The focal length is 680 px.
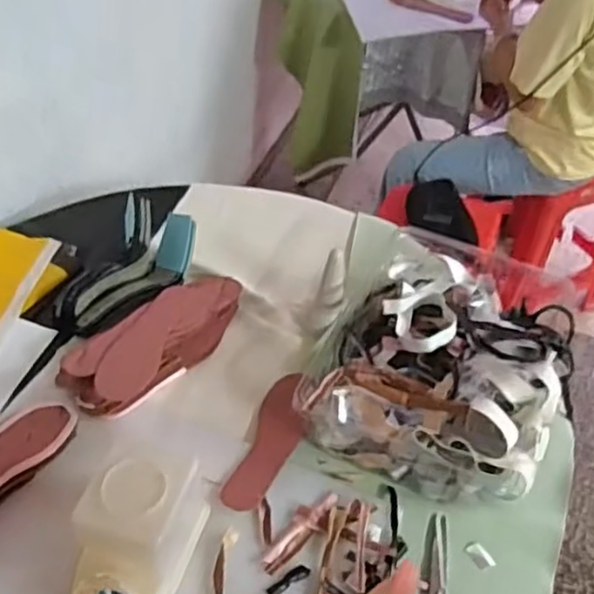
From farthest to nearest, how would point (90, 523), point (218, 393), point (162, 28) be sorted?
point (162, 28), point (218, 393), point (90, 523)

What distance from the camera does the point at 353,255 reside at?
1118 mm

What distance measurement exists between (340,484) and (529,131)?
1.150 meters

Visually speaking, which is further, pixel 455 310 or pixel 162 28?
pixel 162 28

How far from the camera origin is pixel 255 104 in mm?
2309

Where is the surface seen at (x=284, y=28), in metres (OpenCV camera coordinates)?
(-0.040, -0.743, 2.045)

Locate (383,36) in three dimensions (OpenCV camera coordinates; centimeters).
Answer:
(21.4, -64.1, 182.7)

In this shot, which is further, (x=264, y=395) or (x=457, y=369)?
(x=264, y=395)

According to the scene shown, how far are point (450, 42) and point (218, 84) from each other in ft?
2.100

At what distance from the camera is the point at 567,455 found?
0.869 metres

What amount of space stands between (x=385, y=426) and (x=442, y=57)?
52.96 inches

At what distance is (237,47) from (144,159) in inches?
25.68

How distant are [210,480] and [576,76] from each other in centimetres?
119.7

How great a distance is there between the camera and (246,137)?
230.8 centimetres

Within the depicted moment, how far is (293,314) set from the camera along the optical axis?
3.314 feet

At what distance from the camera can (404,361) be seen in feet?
2.906

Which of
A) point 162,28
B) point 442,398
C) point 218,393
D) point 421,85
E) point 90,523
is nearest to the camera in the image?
point 90,523

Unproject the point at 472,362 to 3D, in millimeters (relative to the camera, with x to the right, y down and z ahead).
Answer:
(207, 81, 815)

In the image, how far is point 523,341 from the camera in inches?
34.72

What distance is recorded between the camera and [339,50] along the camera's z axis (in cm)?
192.5

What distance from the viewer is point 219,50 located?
1.968 metres

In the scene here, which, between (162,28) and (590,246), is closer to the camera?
(162,28)

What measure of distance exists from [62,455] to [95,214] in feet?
1.578
